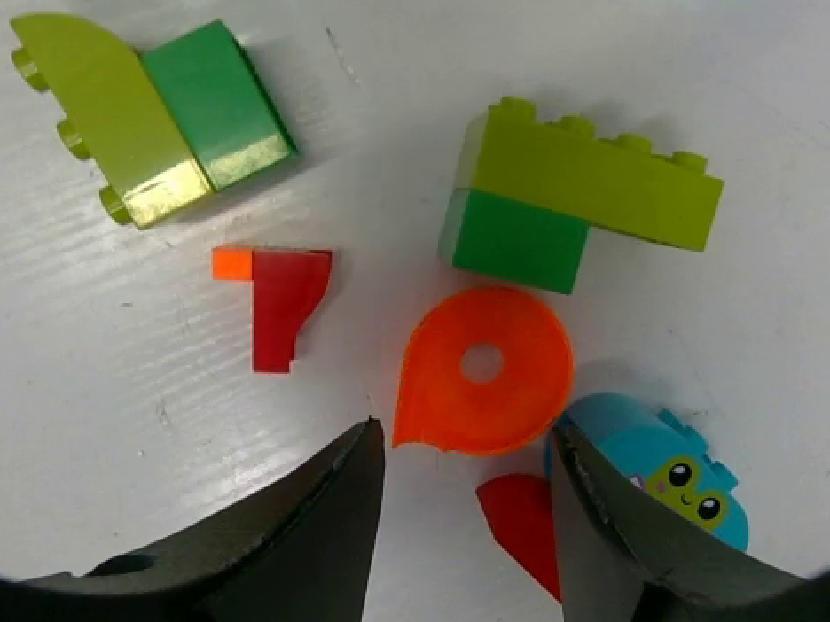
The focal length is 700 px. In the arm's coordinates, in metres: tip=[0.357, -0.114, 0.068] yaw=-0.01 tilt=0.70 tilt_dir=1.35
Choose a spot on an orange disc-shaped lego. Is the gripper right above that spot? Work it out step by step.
Orange disc-shaped lego: at (449, 412)
Going straight down, the gripper lands at: (444, 388)
Gap right in the image ≈ 0.002 m
Gap up in the image ≈ -0.007 m
Image right, in the arm's axes = (cos(yaw), sin(yaw)) = (cos(-0.01), sin(-0.01)) = (1.000, -0.010)
Image up, in the arm's axes = (-sin(yaw), cos(yaw)) = (0.010, 1.000)
Move = gap right × image right + gap up × image up = 0.002 × (1.000, -0.010) + (-0.007) × (0.010, 1.000) = (0.002, -0.007) m
Goal = tip + move = (0.357, -0.114) + (0.002, -0.007) = (0.359, -0.121) m
Length of the move = √(0.002² + (-0.007)²) = 0.007 m
Lined up (within 0.02 m)? 0.007 < 0.02, so yes
